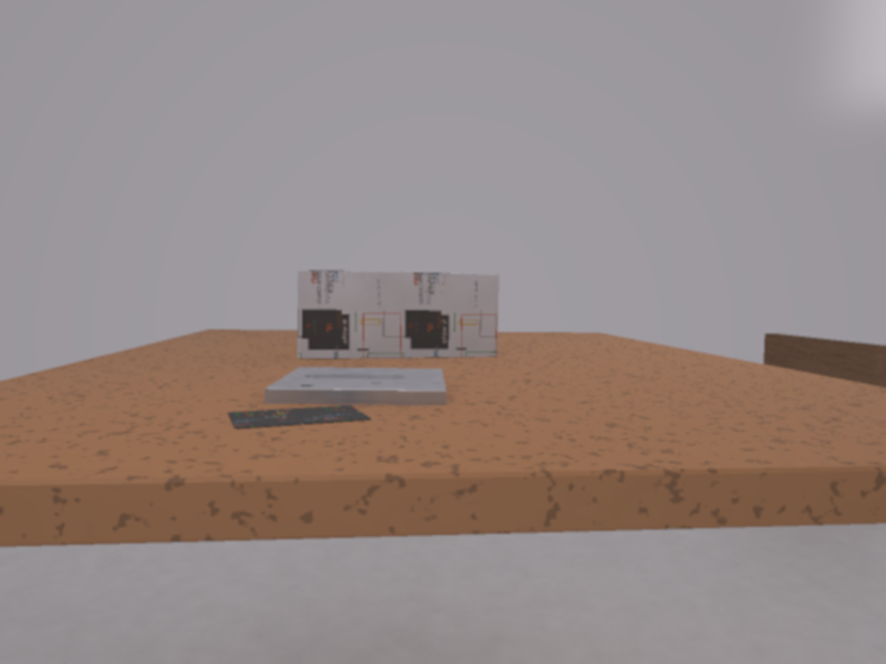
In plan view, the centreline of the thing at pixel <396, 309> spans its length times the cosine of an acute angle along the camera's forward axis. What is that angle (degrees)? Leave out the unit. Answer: 76
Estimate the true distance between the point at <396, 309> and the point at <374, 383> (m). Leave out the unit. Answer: 0.303
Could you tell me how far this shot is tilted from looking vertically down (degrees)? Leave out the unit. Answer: 86
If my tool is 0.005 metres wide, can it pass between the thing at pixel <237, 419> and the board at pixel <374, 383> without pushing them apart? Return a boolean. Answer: True
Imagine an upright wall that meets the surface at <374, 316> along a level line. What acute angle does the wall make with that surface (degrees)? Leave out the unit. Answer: 0
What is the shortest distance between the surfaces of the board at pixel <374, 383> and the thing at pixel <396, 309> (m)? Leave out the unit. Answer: 0.174
